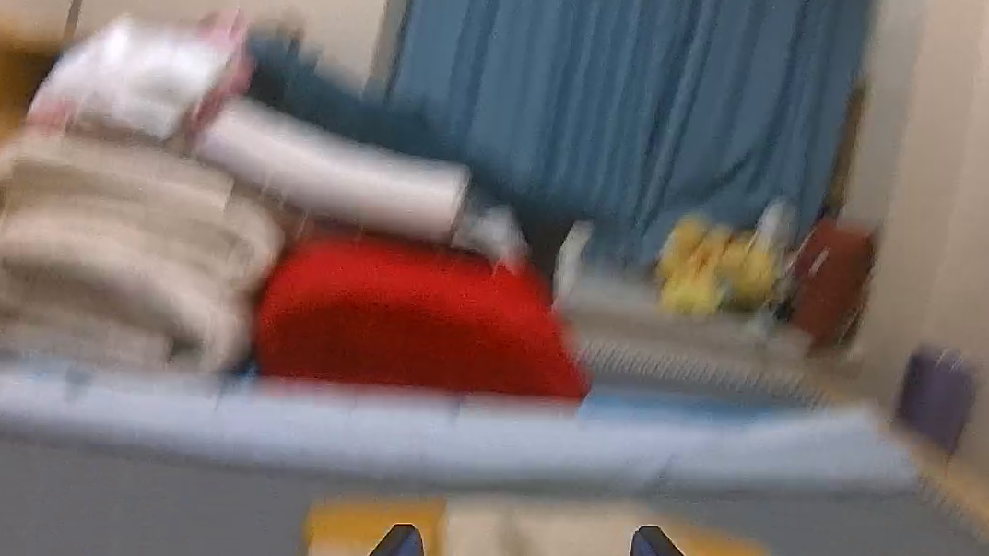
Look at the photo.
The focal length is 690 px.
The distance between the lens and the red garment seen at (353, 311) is one hundred ten centimetres.
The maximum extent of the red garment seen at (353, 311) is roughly fifty-four centimetres.
